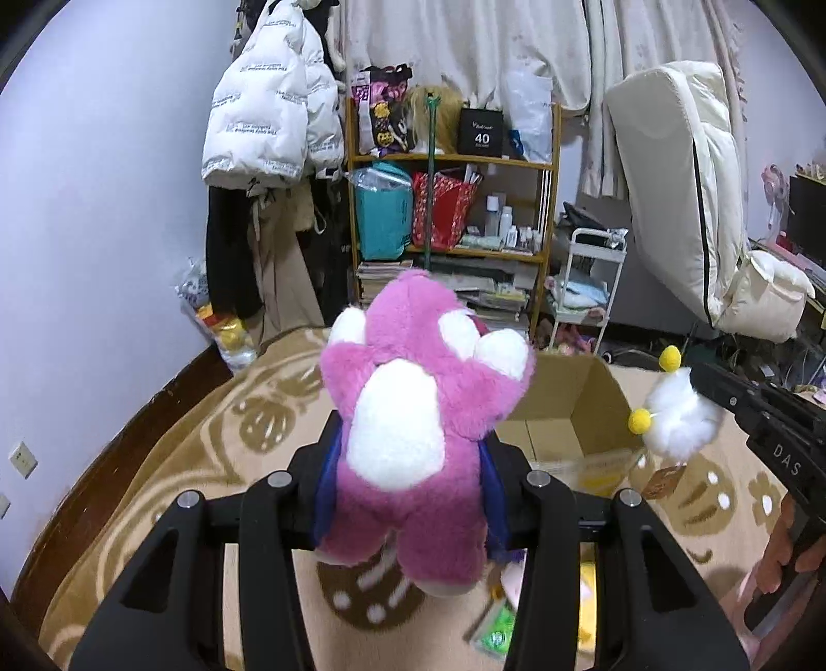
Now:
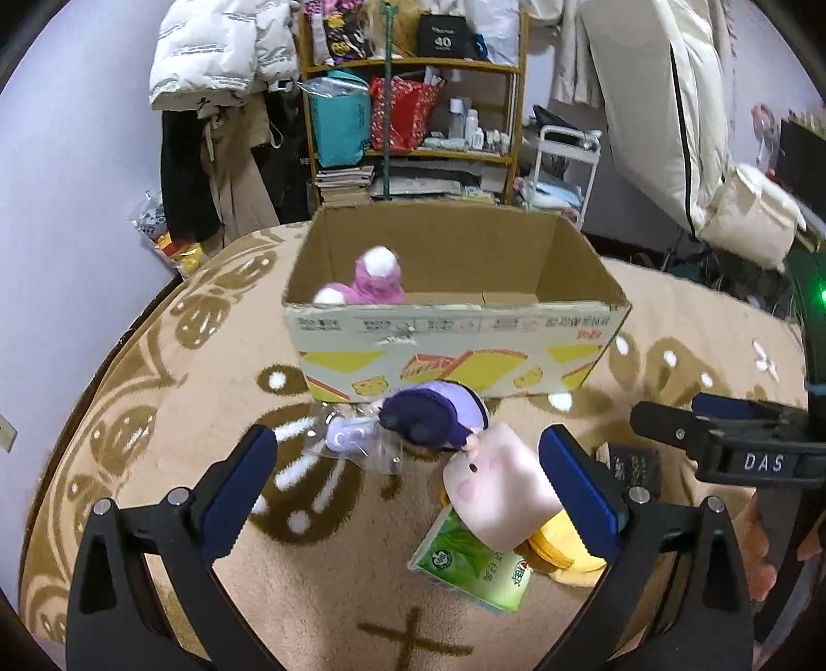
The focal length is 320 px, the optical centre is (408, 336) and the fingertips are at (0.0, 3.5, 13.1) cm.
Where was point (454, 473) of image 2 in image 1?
[510, 576]
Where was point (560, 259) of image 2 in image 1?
[593, 395]
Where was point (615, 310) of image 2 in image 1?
[636, 452]
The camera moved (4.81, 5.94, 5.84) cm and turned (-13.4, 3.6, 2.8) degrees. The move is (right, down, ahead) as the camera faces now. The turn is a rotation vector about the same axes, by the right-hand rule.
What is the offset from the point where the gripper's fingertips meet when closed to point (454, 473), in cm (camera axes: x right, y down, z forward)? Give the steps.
Same point in image 1: (510, 576)
Lens distortion: too large to triangulate
Depth ≈ 17.3 cm
Right of the camera ≈ 2.6 cm
Down from the camera ≈ 8.0 cm
From the fingertips = (right, down, depth) - fingertips = (2.6, 8.0, 17.3) - (0.0, 3.5, 13.1) = (2.6, 4.5, 4.2) cm
Between the fingers? no
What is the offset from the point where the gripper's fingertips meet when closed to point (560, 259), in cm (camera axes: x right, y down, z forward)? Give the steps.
Same point in image 1: (593, 395)
Lens distortion: too large to triangulate
Depth ≈ 30.0 cm
Right of the camera ≈ 15.9 cm
Down from the camera ≈ -8.1 cm
From the fingertips = (right, down, depth) - fingertips = (15.9, -8.1, 30.0) - (0.0, 3.5, 13.1) = (15.9, -11.6, 16.9) cm
Between the fingers? no
